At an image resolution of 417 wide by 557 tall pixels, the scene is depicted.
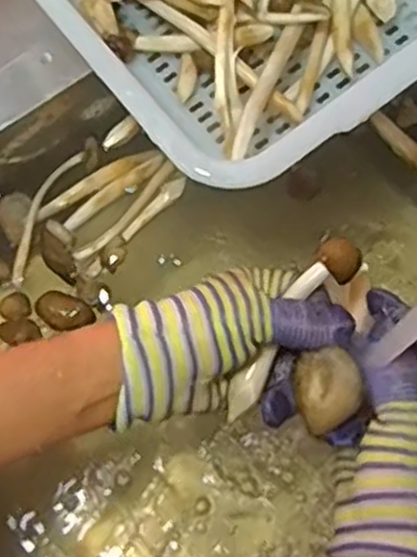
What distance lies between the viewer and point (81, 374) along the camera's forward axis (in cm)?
38.6

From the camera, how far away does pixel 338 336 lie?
397 millimetres

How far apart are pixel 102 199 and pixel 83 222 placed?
0.02m

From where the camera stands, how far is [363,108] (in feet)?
1.35

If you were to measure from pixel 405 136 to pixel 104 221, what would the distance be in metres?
0.24

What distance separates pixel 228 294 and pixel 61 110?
291mm

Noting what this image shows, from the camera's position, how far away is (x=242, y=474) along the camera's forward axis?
54.0 cm

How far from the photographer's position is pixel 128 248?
58.9cm

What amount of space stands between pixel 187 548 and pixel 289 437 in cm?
9.9

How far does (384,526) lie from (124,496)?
0.22 metres

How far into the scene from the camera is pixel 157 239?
591mm

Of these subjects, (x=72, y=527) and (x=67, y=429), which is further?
(x=72, y=527)

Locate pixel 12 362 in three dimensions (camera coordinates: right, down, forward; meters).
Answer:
(-0.096, 0.040, 0.378)

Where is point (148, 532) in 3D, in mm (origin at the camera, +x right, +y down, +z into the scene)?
(-41, 167, 533)

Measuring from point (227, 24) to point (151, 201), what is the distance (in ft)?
0.51

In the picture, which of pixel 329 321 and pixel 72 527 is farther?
pixel 72 527

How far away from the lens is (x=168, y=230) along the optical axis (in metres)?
0.59

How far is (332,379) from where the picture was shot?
39.6 centimetres

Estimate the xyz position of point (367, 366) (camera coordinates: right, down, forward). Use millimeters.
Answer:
(79, 42, 393)

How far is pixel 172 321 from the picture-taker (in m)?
0.39
